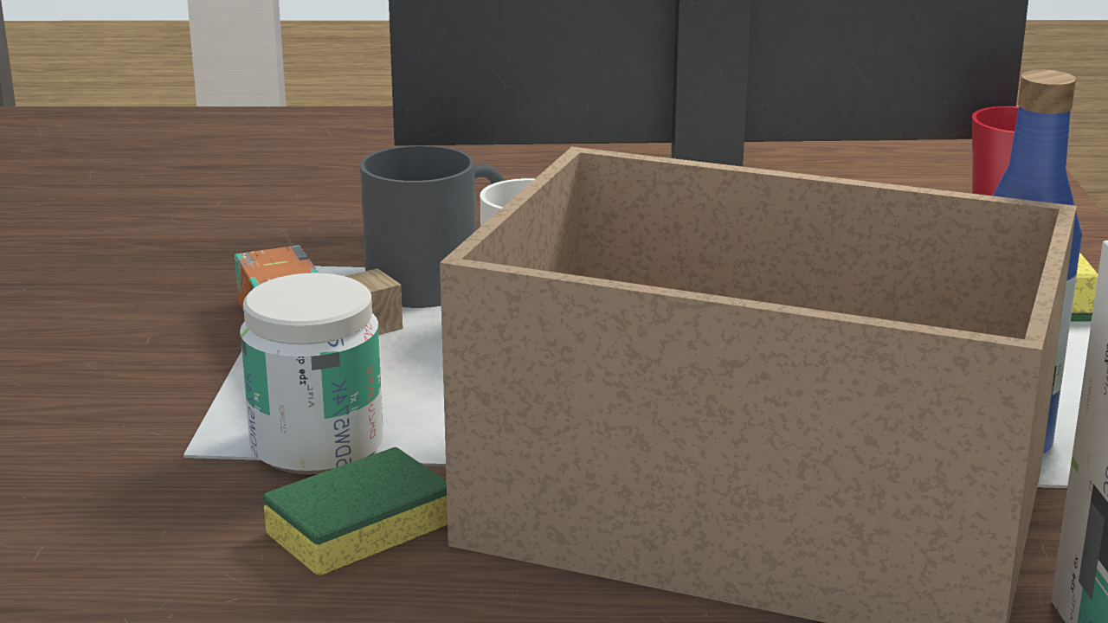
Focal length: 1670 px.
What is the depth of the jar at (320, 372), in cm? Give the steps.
Physical size ≈ 7.9 cm
Edge pixels: (244, 378), (379, 369)
Size in pixels = √((379 − 244)² + (378 − 369)²) = 135 px
Distance from the camera = focal length × physical size / size in pixels = 1670 × 7.9 / 135 = 97.7 cm
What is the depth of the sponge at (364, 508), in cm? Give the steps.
Physical size ≈ 9.9 cm
Edge pixels: (275, 540), (444, 480)
Size in pixels = √((444 − 275)² + (540 − 480)²) = 179 px
Distance from the camera = focal length × physical size / size in pixels = 1670 × 9.9 / 179 = 92.4 cm
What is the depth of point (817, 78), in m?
1.331
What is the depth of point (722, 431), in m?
0.838
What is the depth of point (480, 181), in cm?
148.2
